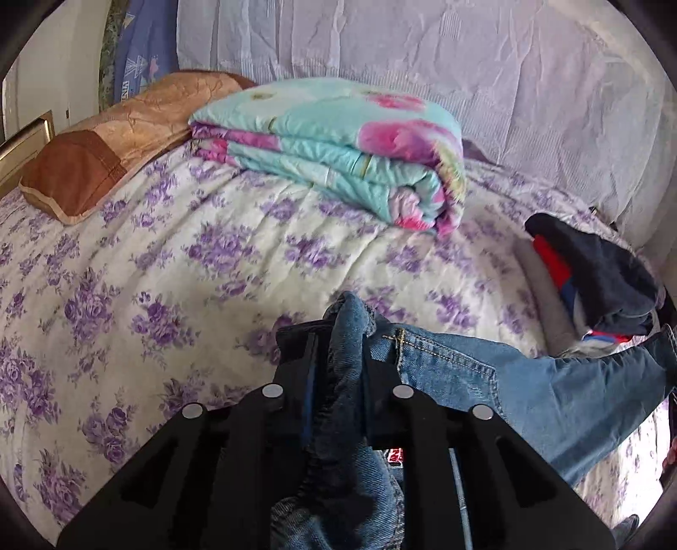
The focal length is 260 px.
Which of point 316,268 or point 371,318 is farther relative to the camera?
point 316,268

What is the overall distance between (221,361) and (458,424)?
16.1 cm

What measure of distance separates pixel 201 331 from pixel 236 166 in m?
0.26

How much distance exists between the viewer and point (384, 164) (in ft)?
0.97

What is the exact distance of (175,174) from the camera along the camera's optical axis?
0.946 ft

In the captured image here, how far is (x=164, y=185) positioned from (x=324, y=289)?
9.86 inches

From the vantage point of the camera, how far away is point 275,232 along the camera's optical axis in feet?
0.87

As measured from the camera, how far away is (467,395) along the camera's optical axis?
0.12 m

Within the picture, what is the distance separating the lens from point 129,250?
0.652ft

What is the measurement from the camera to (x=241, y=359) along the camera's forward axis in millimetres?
175

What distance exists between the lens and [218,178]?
30.6cm

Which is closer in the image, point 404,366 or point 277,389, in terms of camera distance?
point 277,389

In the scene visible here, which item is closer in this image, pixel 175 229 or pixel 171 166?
pixel 175 229

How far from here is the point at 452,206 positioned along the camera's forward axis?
29.2 cm

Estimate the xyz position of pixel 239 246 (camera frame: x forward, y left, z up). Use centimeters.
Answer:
(24.1, 9.4, 3.1)

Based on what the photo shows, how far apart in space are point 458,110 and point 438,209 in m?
0.43

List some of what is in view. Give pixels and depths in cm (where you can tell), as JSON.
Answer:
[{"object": "bed", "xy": [148, 275], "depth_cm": 19.1}, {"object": "brown pillow", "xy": [97, 152]}, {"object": "blue denim pants", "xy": [528, 380]}, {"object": "white curtain", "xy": [422, 50]}]

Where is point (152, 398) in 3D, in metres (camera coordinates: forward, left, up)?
(0.134, 0.129, -0.085)
